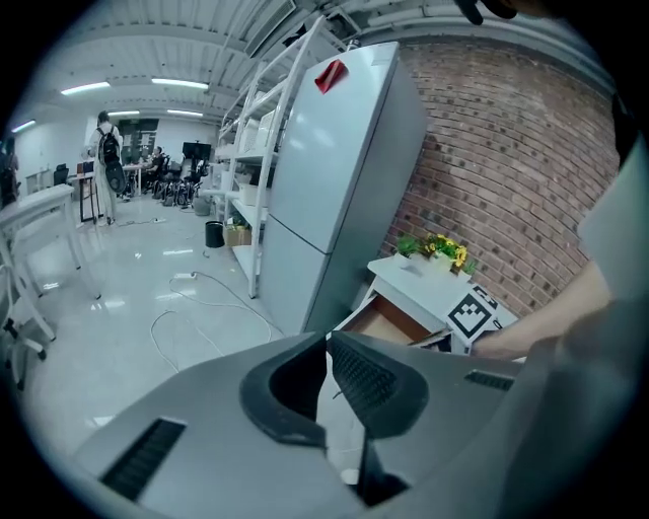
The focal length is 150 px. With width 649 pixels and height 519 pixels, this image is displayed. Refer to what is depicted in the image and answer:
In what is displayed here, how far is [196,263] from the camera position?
1209 mm

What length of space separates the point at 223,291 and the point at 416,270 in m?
1.288

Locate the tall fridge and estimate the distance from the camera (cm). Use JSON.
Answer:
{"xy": [334, 171], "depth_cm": 47.5}

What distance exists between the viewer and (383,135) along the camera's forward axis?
0.435m

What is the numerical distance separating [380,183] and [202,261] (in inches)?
64.15

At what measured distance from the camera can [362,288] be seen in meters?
1.108

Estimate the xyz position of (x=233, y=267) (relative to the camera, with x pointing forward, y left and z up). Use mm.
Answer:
(1354, 889, -81)

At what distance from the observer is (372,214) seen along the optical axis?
0.661 m

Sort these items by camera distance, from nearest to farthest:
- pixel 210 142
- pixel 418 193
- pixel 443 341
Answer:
pixel 443 341, pixel 418 193, pixel 210 142

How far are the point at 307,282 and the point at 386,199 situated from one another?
541 mm

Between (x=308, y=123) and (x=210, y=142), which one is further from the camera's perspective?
(x=210, y=142)

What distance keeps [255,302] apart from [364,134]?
47.29 inches

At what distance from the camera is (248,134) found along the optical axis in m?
1.000

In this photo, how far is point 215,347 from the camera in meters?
0.692

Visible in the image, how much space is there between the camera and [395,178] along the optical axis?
644 millimetres

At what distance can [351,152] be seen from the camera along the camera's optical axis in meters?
0.420

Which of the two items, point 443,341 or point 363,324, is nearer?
point 443,341

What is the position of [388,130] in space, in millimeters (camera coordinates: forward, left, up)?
(435, -231, 469)
